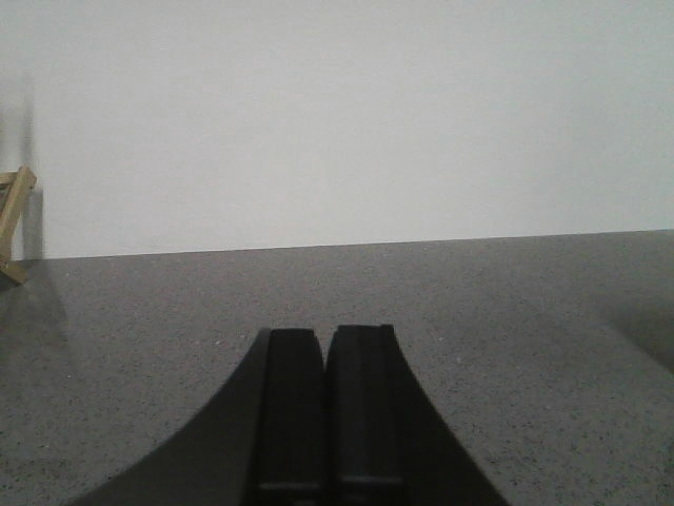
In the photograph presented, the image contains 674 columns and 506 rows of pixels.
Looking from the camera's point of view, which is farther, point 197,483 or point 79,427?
point 79,427

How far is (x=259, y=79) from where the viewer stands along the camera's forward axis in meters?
0.645

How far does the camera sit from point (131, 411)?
1.162 ft

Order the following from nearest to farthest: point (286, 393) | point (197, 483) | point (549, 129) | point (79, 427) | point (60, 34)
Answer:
point (197, 483), point (286, 393), point (79, 427), point (60, 34), point (549, 129)

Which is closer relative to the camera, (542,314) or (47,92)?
(542,314)

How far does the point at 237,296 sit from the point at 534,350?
288 millimetres

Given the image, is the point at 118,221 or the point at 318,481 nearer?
the point at 318,481

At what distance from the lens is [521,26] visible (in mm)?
639

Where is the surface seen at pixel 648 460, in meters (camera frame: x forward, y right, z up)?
(0.291, 0.179, -0.126)

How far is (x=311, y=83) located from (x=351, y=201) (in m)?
0.159

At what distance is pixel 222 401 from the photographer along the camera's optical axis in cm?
8.5

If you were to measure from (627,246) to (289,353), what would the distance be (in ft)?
2.171

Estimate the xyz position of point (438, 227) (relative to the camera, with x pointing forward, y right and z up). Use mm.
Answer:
(702, 152, 6)

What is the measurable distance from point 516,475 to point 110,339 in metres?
0.342

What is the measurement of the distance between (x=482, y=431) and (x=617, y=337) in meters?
0.182

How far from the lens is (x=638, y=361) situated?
0.393 m

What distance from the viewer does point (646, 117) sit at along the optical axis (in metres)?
0.671

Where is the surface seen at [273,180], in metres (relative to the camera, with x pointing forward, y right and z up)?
(0.678, -0.068, 0.067)

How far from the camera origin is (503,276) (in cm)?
56.9

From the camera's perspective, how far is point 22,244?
692mm

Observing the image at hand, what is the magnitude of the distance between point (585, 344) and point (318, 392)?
395 mm

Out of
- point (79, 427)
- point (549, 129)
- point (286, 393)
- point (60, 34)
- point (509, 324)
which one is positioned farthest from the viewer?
point (549, 129)

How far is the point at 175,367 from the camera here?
0.409m
